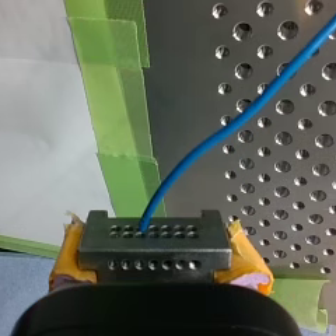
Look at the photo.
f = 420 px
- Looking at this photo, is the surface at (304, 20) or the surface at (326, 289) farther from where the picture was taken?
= surface at (326, 289)
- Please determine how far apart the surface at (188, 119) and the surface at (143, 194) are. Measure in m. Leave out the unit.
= 0.080
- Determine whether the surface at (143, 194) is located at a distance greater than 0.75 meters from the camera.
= no
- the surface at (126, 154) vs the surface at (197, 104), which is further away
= surface at (126, 154)
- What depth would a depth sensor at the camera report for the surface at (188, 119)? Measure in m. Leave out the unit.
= 0.247
